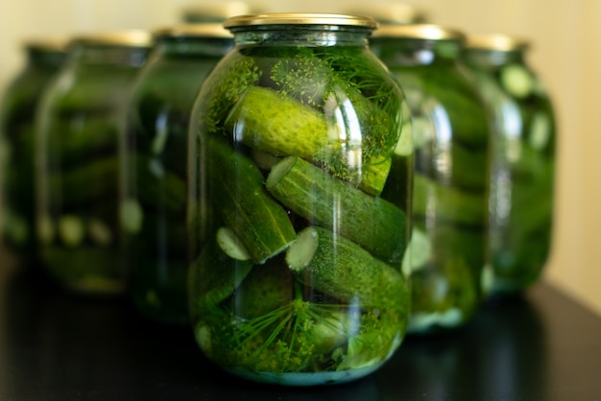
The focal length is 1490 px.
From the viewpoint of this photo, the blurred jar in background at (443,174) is 39.6 inches away.
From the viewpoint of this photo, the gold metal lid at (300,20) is 34.3 inches away.
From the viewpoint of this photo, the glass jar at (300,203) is 34.2 inches away.
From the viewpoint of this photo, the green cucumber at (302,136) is 34.0 inches away.
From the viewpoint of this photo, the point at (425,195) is 39.4 inches away.
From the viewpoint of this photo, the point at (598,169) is 54.3 inches away.
